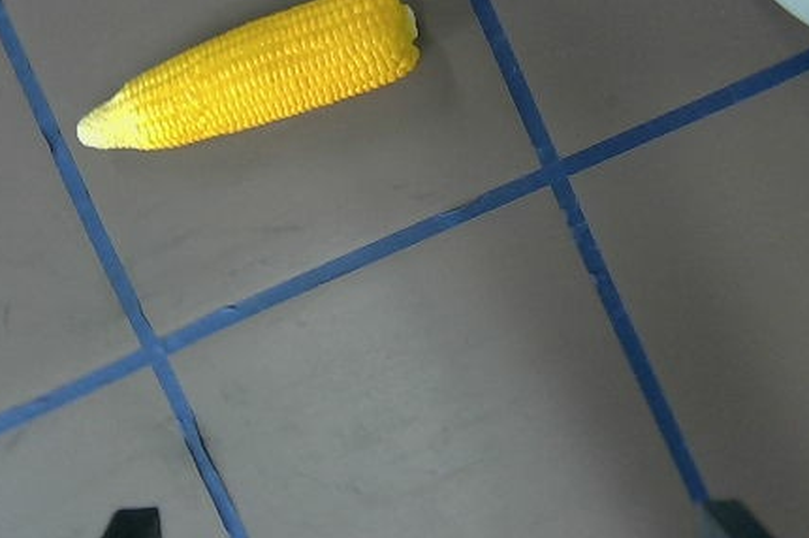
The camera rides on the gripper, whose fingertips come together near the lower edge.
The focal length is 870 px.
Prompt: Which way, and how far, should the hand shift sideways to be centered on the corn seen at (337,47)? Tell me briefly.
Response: Just about 2.0 centimeters to the left.

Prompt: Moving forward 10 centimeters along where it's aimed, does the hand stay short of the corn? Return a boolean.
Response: true

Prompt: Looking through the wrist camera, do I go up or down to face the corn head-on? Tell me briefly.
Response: Move up in the image.

